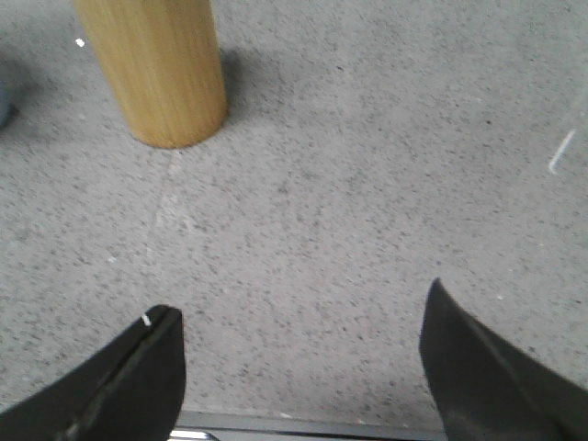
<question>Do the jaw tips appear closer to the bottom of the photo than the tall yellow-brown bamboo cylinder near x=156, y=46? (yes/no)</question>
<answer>Yes.</answer>
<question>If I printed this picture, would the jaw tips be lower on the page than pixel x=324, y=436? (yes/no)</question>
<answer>No.</answer>
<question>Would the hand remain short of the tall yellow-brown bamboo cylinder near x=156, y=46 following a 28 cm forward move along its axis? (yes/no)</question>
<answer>No</answer>
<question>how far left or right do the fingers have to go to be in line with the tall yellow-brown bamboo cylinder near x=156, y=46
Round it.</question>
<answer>To line the gripper up with the tall yellow-brown bamboo cylinder near x=156, y=46, it needs to move 3 in to the left.</answer>
